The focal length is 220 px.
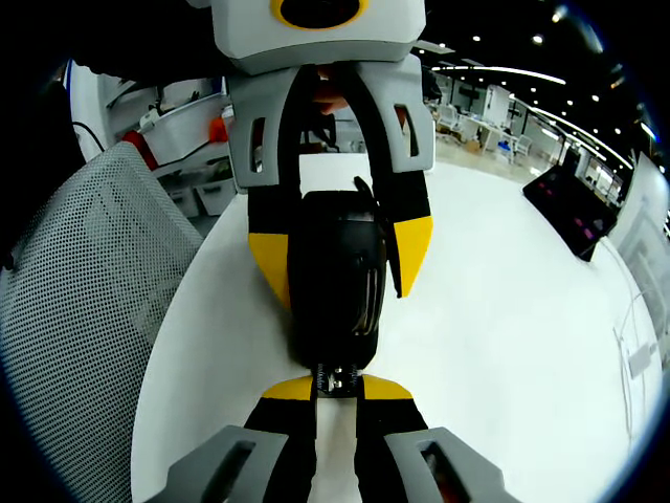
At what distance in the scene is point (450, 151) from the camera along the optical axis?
2.580 meters

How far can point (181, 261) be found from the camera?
21.1cm

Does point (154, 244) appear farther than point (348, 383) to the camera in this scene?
Yes

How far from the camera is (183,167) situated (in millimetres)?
853

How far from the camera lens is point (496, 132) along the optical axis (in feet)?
8.261

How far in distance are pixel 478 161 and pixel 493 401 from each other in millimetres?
3388

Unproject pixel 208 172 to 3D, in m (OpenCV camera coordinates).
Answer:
(-0.924, -0.680, 1.316)

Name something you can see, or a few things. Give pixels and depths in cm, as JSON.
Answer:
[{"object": "blade hook", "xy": [335, 378], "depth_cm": 11.7}]

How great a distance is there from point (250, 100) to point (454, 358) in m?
0.199

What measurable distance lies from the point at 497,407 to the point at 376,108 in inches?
7.63

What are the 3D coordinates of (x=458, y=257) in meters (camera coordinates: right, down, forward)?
(0.120, -0.009, 0.195)

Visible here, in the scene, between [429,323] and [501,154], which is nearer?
[429,323]

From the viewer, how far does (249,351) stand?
0.137 m

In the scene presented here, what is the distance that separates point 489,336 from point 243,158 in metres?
0.204

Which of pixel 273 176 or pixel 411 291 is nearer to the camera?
pixel 273 176

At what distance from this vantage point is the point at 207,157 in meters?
0.878

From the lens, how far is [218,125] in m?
0.885

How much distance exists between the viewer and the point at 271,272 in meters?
0.118
